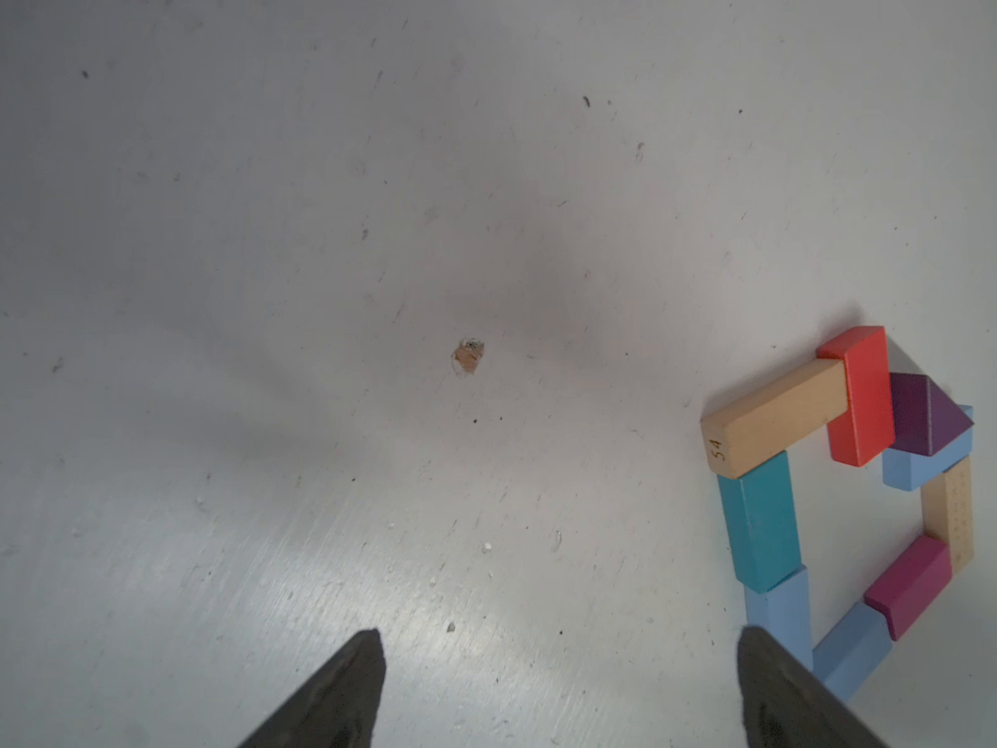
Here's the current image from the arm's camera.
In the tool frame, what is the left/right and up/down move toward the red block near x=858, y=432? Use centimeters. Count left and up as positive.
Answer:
-16.8, -2.5
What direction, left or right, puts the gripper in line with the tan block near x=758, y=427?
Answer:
right
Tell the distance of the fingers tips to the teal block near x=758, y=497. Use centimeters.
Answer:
14.3
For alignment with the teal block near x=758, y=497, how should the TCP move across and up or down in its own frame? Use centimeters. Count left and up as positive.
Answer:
-10.6, -3.9
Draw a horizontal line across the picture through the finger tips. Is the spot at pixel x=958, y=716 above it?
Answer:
no
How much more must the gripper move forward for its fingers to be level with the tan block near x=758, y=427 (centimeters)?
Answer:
9.7
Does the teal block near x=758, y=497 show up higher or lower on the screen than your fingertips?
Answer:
higher
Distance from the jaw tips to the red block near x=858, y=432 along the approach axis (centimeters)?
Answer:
11.9
